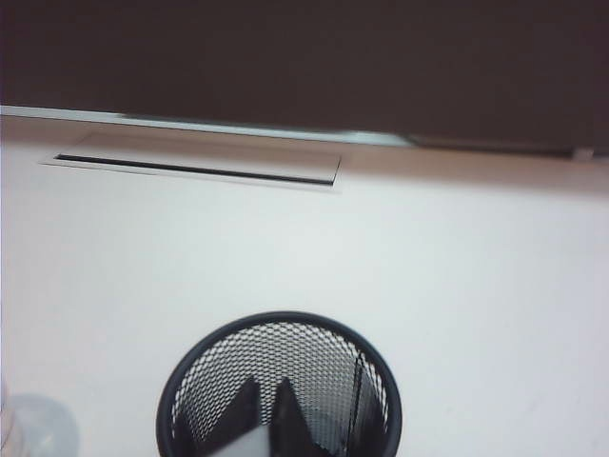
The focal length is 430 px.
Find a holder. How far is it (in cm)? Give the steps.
Location: (376, 382)
Edge pixels: (166, 384), (395, 384)
Apparent span = 395 - 166 = 229 px
Real span ≈ 8.2 cm
Depth = focal length × real span / apparent span = 430 × 8.2 / 229 = 15.4 cm
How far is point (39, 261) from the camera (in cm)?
38.1
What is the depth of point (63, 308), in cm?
33.1
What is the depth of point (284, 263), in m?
0.375
